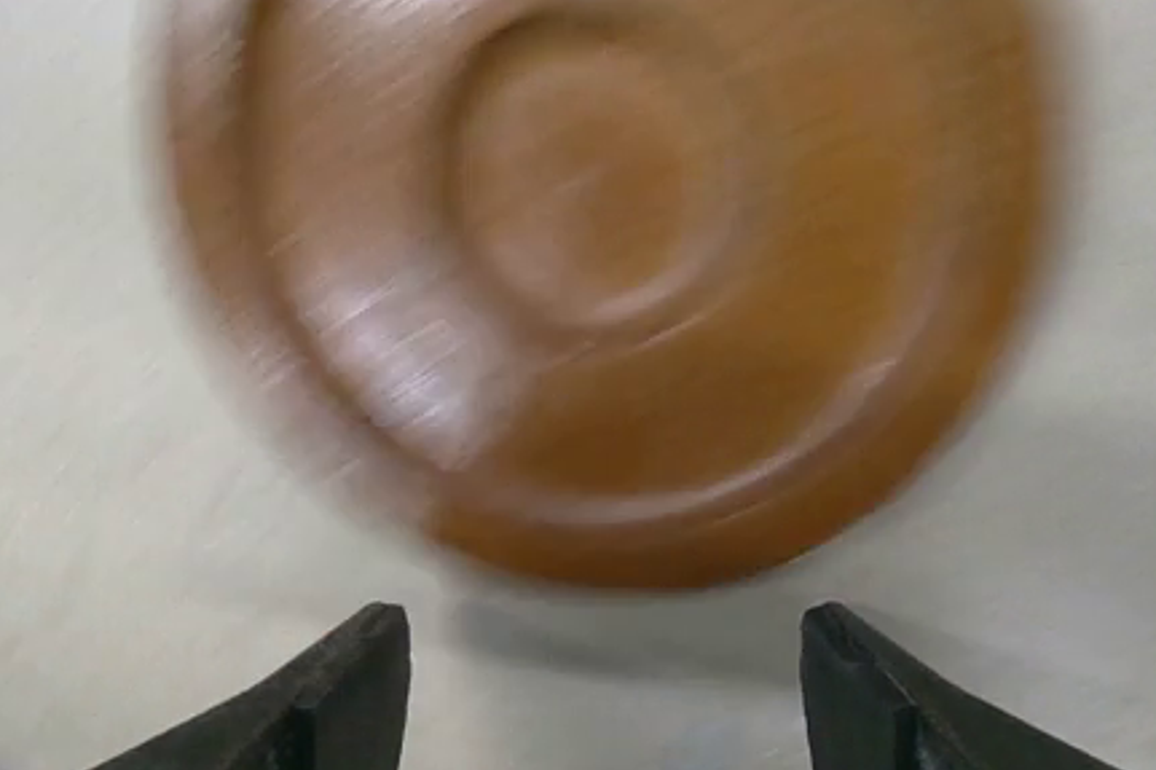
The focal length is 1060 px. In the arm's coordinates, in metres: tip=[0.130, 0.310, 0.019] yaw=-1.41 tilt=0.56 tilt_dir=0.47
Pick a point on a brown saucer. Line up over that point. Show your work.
Brown saucer: pixel (610, 181)
Going straight down, the gripper lands at: (618, 596)
Offset right in the image: about 0.000 m
Offset up in the image: about 0.060 m
Image right, in the arm's axes = (cos(yaw), sin(yaw)) = (cos(-1.41), sin(-1.41)) = (0.160, -0.987)
Image up, in the arm's axes = (-sin(yaw), cos(yaw)) = (0.987, 0.160)
Move = offset right * image right + offset up * image up = 0.000 * (0.160, -0.987) + 0.060 * (0.987, 0.160) = (0.059, 0.010) m
Goal = tip + move = (0.130, 0.310) + (0.059, 0.010) = (0.189, 0.320) m
Length of the move = sqrt(0.059^2 + 0.010^2) = 0.060 m
Lined up before the move (within 0.02 m)? 0.060 >= 0.02, so no
